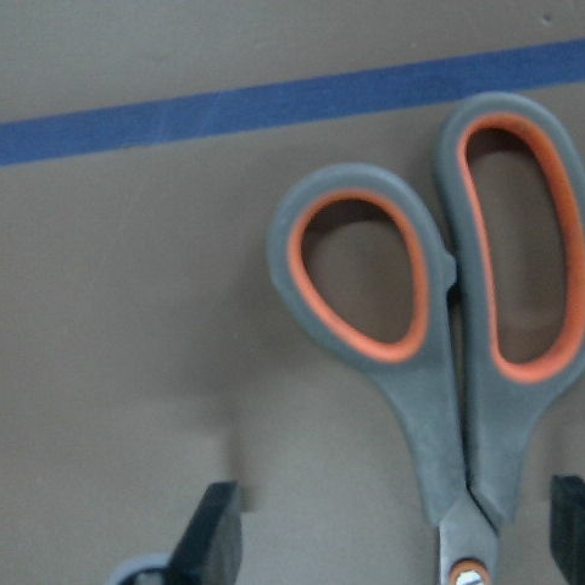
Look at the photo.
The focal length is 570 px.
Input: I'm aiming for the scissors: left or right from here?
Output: right
